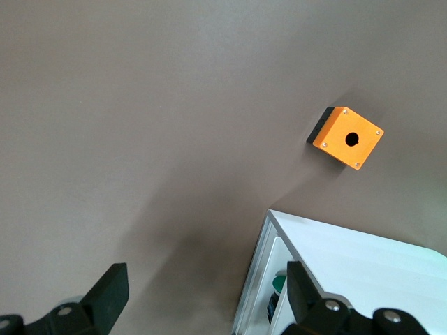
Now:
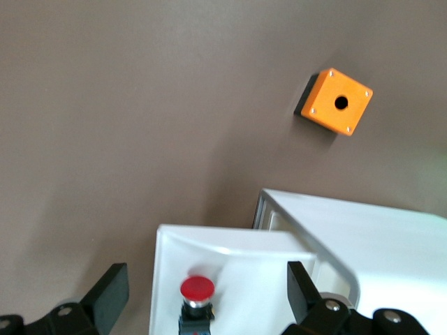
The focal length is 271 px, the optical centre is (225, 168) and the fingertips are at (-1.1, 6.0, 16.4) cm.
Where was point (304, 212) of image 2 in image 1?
[305, 240]
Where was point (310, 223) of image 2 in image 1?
[308, 253]
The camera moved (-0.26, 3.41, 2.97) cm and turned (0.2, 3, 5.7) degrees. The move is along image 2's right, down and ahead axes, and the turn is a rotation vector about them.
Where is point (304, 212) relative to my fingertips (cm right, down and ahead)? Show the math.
Same point in image 1: (305, 240)
Lens distortion: small
Without the rotation = (305, 240) rotated by (-0.2, -3, -5.7) degrees = (297, 232)
Shift in y = 232 - 212 = 20 px
Pixels from centre = 232 - 168 = 64 px
Depth = (focal length * move down - pixels from centre * move ahead) / shift = (271 * 3.41 - 64 * 2.97) / 20 = (924.11 - 190.08) / 20 = 734.03 / 20 = 36.7 cm
Right of the camera = (x - centre x) * depth / focal length = (304 - 225) * 36.7 / 271 = 10.7 cm
Down from the camera = (y - centre y) * depth / focal length = (212 - 168) * 36.7 / 271 = 6.0 cm
Offset = (right, down, depth) - fingertips = (10.7, 6.0, 36.7) - (-1.1, 6.0, 16.4) = (11.8, 0.0, 20.3) cm
Would the fingertips close on that exact spot? no
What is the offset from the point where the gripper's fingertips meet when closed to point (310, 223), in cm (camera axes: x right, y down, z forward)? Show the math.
Same point in image 1: (308, 253)
Lens distortion: small
Without the rotation = (308, 253) rotated by (-0.2, -3, -5.7) degrees = (301, 245)
Shift in y = 245 - 223 = 22 px
Pixels from centre = 245 - 168 = 77 px
Depth = (focal length * move down - pixels from centre * move ahead) / shift = (271 * 3.41 - 77 * 2.97) / 22 = (924.11 - 228.69) / 22 = 695.42 / 22 = 31.6 cm
Right of the camera = (x - centre x) * depth / focal length = (310 - 225) * 31.6 / 271 = 9.9 cm
Down from the camera = (y - centre y) * depth / focal length = (223 - 168) * 31.6 / 271 = 6.4 cm
Offset = (right, down, depth) - fingertips = (9.9, 6.4, 31.6) - (-1.1, 6.0, 16.4) = (11.0, 0.4, 15.2) cm
Would the fingertips close on that exact spot? no
